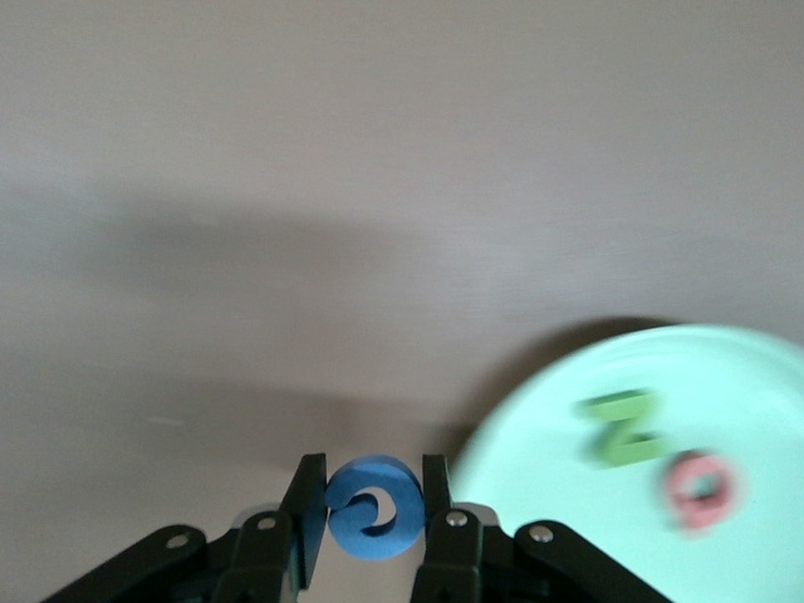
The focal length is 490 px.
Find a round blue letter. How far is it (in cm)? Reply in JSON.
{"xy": [373, 508], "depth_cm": 14.4}
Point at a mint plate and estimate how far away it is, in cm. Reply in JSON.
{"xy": [754, 390], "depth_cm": 21.0}
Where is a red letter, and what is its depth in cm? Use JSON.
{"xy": [696, 489], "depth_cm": 21.8}
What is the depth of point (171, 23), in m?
0.192
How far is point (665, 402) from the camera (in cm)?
21.3
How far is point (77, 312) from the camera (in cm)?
19.9
